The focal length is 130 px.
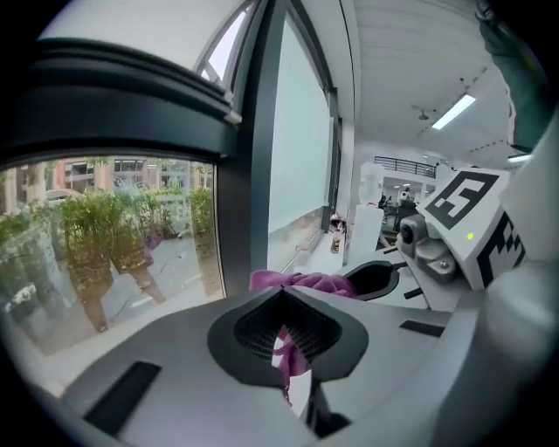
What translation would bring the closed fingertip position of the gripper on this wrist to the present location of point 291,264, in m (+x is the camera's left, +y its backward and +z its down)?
(-0.062, -0.739, 0.229)

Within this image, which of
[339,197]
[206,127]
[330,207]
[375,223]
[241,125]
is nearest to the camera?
[206,127]

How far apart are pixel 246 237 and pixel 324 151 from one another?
144.9 cm

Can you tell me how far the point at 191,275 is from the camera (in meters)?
0.30

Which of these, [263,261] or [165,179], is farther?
[263,261]

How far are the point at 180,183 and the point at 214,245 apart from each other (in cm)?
19.1

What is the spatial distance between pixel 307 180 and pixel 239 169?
2.556ft

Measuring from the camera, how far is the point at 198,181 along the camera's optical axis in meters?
0.28

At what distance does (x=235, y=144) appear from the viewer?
248 mm

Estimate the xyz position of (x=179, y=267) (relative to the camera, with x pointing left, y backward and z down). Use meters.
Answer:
(0.254, -0.274, 0.114)

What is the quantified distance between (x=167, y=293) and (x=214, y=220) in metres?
0.23

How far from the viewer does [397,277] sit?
84 mm

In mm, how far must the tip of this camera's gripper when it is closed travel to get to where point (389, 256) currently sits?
105

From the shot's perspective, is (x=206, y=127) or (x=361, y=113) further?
(x=361, y=113)

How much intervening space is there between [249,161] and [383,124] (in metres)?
3.55

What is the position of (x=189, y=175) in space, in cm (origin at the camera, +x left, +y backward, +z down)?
(21.3, -26.1, -11.0)

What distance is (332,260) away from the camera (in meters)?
1.04

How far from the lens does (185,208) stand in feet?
0.89

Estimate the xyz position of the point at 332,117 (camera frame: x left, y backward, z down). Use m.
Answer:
(-0.681, -1.403, -1.391)

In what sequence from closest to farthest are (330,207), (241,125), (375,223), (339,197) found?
(241,125) → (375,223) → (330,207) → (339,197)

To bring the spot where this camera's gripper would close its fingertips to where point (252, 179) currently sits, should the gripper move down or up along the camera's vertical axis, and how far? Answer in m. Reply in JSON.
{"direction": "up", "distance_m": 0.143}

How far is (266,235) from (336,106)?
207.3 cm

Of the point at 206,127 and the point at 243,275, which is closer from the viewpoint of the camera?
the point at 206,127

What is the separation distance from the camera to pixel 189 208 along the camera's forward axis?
0.28 meters

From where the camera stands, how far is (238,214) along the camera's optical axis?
0.29m

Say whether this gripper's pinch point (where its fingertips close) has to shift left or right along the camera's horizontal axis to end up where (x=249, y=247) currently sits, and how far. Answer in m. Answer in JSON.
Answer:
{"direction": "left", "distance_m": 0.078}

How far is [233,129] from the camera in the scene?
23.1cm
